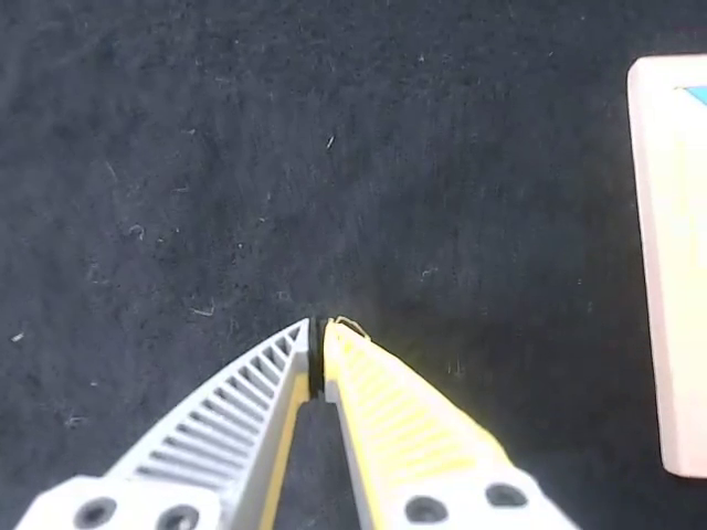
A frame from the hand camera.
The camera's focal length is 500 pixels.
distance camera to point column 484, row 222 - 15.8 cm.
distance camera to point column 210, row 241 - 16.5 cm.
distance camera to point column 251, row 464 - 8.2 cm.
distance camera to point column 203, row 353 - 15.9 cm.
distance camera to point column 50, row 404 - 16.1 cm.
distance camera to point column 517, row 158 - 16.1 cm.
